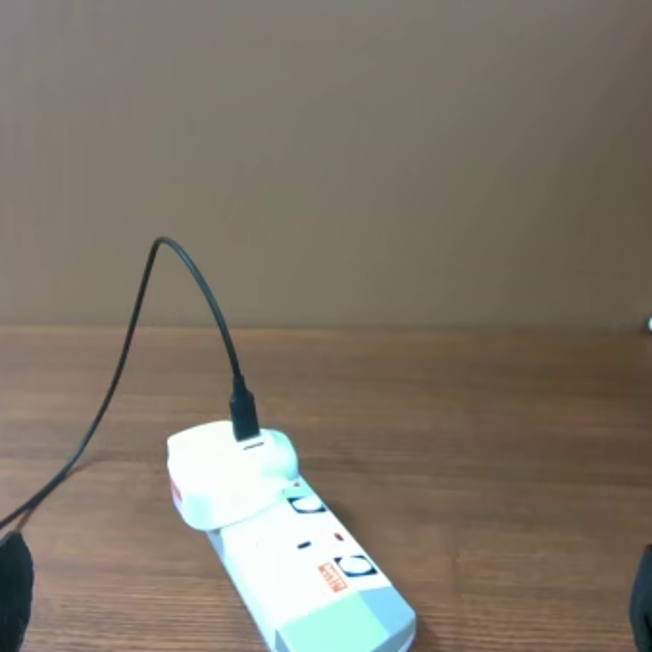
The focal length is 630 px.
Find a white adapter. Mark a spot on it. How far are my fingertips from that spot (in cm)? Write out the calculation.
Where the fingertips would meet: at (330, 573), depth ≈ 9.5 cm
White adapter: at (331, 614), depth ≈ 28.6 cm
Ahead = object depth - fingertip depth = 28.6 - 9.5 = 19.1 cm
Right of the fingertips ≈ 0.0 cm
Down from the fingertips ≈ 8.9 cm
Total distance = sqrt(ahead^2 + right^2 + down^2) = sqrt(19.1^2 + 0.0^2 + 8.9^2) = 21.1 cm
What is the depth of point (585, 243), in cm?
60.3
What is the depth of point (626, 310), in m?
0.633
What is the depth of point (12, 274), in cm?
63.2
